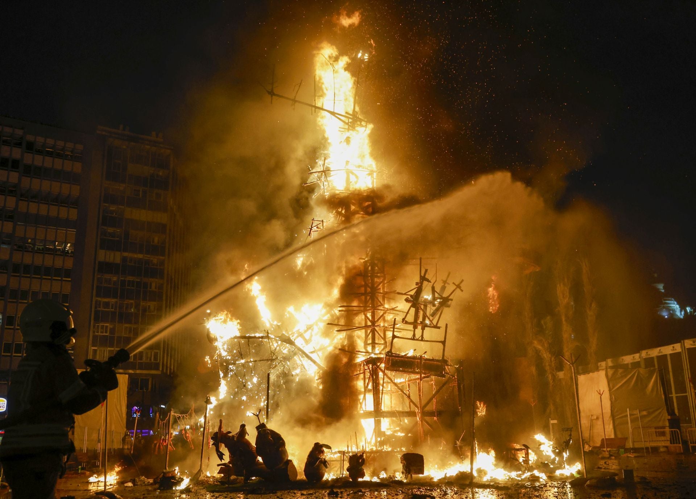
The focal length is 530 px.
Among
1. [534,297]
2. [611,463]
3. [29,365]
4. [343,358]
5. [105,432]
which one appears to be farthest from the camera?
[534,297]

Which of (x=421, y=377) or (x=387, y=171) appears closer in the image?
(x=421, y=377)

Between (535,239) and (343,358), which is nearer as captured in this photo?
(343,358)

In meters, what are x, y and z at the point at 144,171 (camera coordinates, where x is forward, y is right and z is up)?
(74.88, -29.01, 11.08)

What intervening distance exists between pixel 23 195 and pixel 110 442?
46.1 metres

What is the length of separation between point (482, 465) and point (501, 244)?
14.6 m

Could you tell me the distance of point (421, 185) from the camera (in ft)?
110

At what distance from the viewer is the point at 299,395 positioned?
31344 mm

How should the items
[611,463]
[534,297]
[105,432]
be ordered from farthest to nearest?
1. [534,297]
2. [611,463]
3. [105,432]

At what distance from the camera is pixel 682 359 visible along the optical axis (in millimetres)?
27547

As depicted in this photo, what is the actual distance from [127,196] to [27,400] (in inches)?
2855

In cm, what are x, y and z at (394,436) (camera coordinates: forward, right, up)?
(2552, 224, -909)

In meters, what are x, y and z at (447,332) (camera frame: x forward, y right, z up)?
(32.31, 6.12, -5.07)

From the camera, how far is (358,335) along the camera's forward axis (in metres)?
29.7

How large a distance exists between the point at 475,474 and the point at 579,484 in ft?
15.0

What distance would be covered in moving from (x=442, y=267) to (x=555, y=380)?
62.0ft

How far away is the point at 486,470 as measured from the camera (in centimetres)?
2106

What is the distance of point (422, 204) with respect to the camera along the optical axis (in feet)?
105

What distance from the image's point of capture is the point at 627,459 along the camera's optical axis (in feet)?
81.5

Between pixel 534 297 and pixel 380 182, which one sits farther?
pixel 534 297

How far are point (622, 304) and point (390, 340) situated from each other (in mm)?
31036

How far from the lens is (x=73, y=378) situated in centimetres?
616

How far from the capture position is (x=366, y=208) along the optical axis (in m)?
30.8
